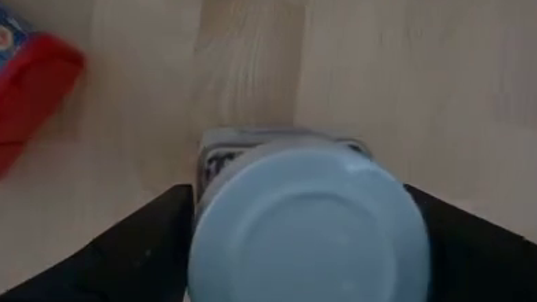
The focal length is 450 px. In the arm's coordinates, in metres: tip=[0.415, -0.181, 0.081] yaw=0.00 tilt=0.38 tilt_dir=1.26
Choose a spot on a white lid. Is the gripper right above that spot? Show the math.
White lid: pixel (307, 251)
Where the gripper would land: (293, 202)
Error right in the picture ≈ -0.004 m
Error up in the picture ≈ -0.004 m
Picture right, in the arm's axes = (cos(yaw), sin(yaw)) = (cos(0.00), sin(0.00)) = (1.000, 0.000)
Picture up, in the arm's axes = (-sin(yaw), cos(yaw)) = (0.000, 1.000)
Move = error right * picture right + error up * picture up = -0.004 * (1.000, 0.000) + (-0.004) * (0.000, 1.000) = (-0.004, -0.004) m
Target = tip + move = (0.415, -0.181) + (-0.004, -0.004) = (0.411, -0.185) m
Length of the move = sqrt((-0.004)^2 + (-0.004)^2) = 0.006 m
Lined up (within 0.02 m)? 0.006 < 0.02, so yes
